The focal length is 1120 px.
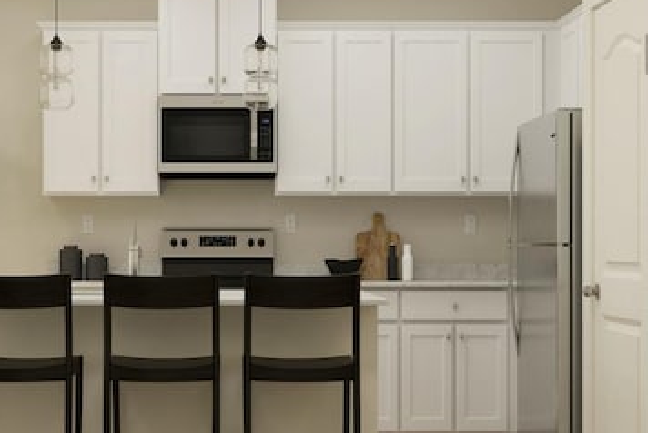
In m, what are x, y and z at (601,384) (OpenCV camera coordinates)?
(1.15, 0.70, 4.77)

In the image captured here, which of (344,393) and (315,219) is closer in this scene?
(344,393)

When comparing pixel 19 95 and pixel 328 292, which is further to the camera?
pixel 19 95

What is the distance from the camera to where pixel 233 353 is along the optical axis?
4.58m

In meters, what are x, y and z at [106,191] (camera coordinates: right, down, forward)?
(-1.30, -0.15, 6.59)

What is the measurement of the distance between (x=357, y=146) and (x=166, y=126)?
115 cm

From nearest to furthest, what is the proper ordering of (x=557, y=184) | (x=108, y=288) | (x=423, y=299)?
(x=108, y=288) < (x=557, y=184) < (x=423, y=299)

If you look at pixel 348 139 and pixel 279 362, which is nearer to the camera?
pixel 279 362

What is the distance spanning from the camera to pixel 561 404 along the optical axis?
5181mm

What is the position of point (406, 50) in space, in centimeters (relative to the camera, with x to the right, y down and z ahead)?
(49, -100, 680)

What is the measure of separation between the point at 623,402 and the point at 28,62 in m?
4.21

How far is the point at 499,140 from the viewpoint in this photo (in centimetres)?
682

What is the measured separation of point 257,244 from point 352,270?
1.01 metres

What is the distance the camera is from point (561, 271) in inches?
204

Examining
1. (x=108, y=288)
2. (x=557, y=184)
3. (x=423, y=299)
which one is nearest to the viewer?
(x=108, y=288)

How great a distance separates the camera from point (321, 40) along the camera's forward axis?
676 cm

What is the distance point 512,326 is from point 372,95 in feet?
5.41

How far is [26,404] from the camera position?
446cm

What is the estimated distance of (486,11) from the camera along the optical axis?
23.4 feet

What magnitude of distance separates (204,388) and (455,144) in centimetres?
284

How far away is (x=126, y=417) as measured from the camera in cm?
451

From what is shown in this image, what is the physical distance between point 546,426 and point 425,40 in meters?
2.55

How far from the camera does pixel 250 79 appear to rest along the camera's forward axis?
4753mm
